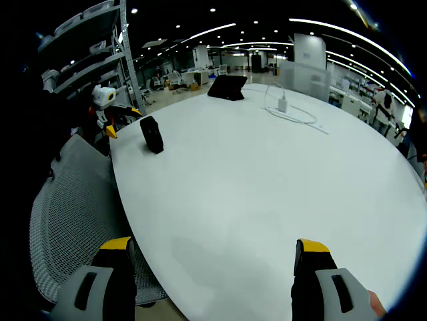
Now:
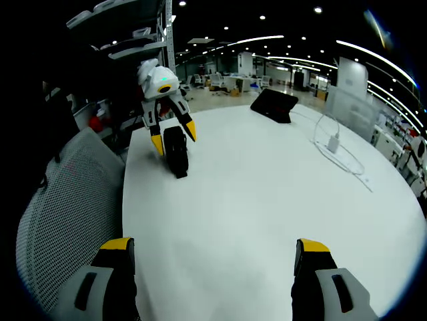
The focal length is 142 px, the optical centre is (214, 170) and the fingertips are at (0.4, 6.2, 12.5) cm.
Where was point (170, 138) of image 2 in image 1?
[145, 123]
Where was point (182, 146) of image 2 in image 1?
[156, 129]
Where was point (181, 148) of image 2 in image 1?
[155, 131]
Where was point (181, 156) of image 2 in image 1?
[155, 137]
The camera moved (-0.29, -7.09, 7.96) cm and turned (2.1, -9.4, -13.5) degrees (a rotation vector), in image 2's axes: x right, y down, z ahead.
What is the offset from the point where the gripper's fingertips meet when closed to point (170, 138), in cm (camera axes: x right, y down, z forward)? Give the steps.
Same point in image 1: (145, 123)
Lens distortion: too large to triangulate
Estimated depth ≈ 29.0 cm
Right of the camera ≈ -9.5 cm
Down from the camera ≈ -7.0 cm
Offset = (right, down, depth) - fingertips = (-9.5, -7.0, 29.0) - (0.4, 6.2, 12.5) = (-9.9, -13.2, 16.5) cm
Is that point where the fingertips would close? no
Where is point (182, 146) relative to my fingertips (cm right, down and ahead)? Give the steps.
Same point in image 1: (156, 129)
Lens distortion: too large to triangulate
Estimated depth ≈ 28.8 cm
Right of the camera ≈ -6.7 cm
Down from the camera ≈ -5.1 cm
Offset = (right, down, depth) - fingertips = (-6.7, -5.1, 28.8) - (0.4, 6.2, 12.5) = (-7.1, -11.3, 16.3) cm
Is that point where the fingertips would close? no
